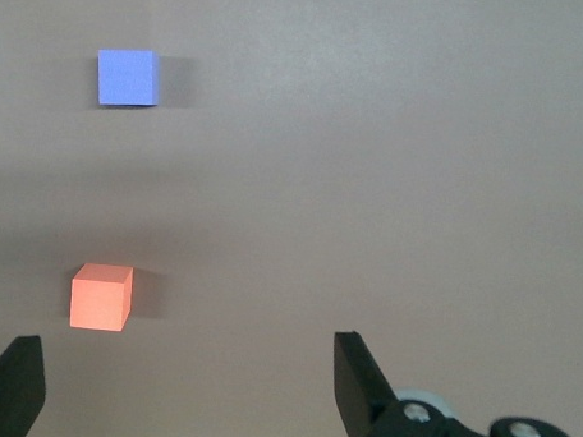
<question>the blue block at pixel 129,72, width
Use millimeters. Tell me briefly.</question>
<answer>I'd put it at 64 millimetres.</answer>
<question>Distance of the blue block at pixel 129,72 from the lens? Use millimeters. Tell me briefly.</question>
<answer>That's 540 millimetres.</answer>
